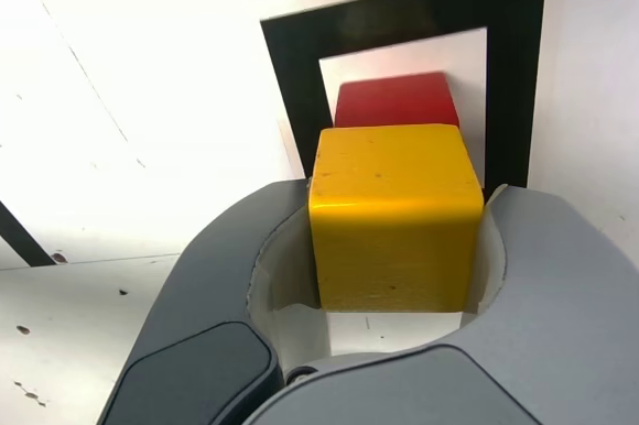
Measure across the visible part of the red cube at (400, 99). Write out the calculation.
Actual size: about 4.2 cm
Edge pixels: (337, 99), (453, 99)
Size in pixels = 453 - 337 = 116 px
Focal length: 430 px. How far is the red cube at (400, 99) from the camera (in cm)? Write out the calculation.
Depth = focal length * actual size / size in pixels = 430 * 4.2 / 116 = 15.6 cm
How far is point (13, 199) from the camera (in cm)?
23.0
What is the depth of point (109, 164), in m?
0.207
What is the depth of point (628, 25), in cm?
14.5
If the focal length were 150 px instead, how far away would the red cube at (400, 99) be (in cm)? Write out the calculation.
Depth = focal length * actual size / size in pixels = 150 * 4.2 / 116 = 5.4 cm
